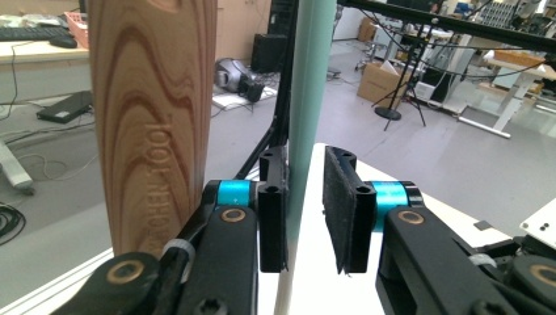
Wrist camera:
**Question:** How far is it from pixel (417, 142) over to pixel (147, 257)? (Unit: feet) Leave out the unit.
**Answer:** 8.8

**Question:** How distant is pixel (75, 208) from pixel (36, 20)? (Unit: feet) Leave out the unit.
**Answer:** 2.9

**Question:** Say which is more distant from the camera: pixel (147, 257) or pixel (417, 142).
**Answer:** pixel (417, 142)

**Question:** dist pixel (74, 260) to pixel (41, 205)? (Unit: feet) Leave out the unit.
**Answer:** 1.2

